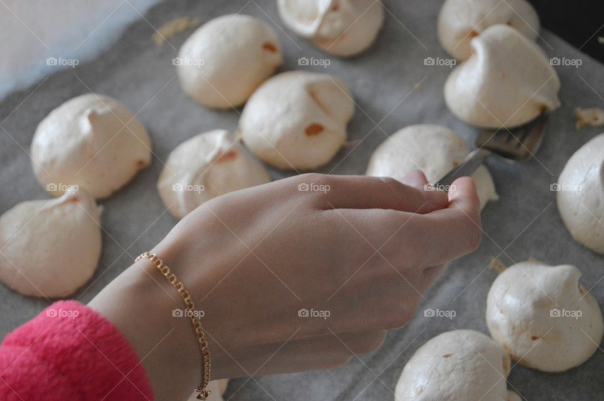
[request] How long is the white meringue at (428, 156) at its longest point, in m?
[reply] approx. 0.060 meters
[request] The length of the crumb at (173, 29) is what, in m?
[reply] approx. 0.030 meters
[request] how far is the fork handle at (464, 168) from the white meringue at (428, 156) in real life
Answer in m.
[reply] approx. 0.025 meters
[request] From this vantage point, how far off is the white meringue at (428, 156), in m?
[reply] approx. 0.479 meters
